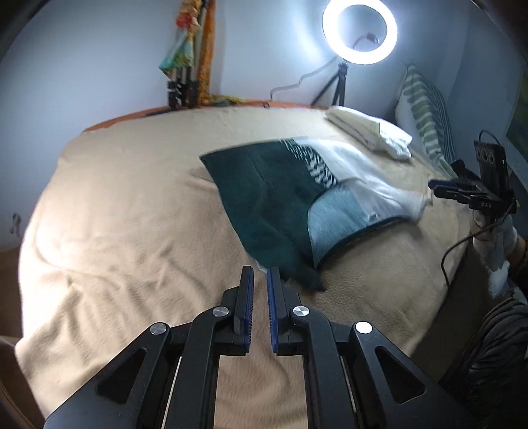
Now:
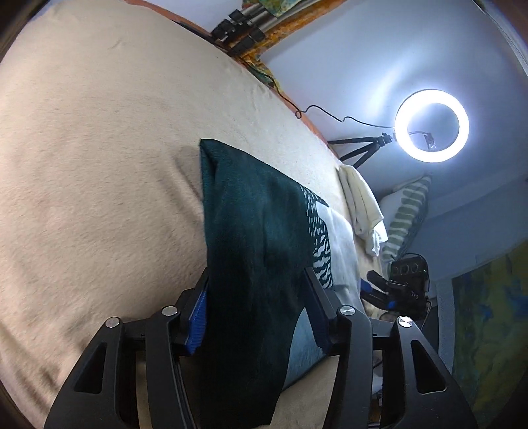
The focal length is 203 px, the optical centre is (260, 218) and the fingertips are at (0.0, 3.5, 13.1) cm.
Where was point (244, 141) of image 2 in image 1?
[227, 145]
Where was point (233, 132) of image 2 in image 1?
[217, 145]
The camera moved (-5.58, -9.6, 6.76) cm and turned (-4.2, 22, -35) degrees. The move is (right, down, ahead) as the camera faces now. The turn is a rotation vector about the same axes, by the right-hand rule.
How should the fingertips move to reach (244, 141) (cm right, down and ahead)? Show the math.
Match in image 1: (227, 145)
Lens distortion: too large to triangulate
Depth ≈ 19.0 cm
Right of the camera ≈ -1.6 cm
Down from the camera ≈ -7.6 cm
Offset = (right, down, depth) - fingertips = (-1.6, -7.6, 19.0) - (0.0, 3.5, 13.1) = (-1.6, -11.1, 5.9) cm
Is that point where the fingertips would close? no
